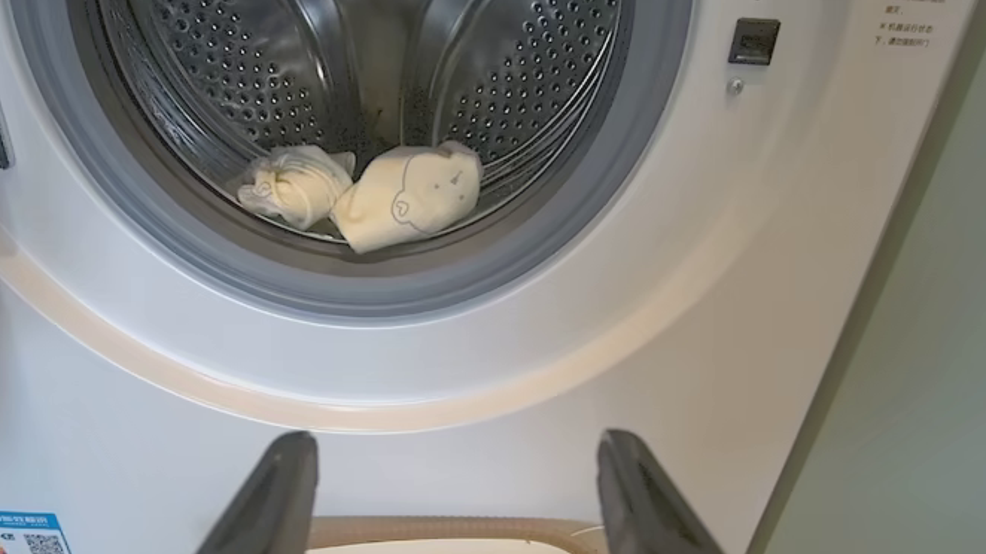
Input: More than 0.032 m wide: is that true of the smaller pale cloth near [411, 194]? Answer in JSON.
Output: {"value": true}
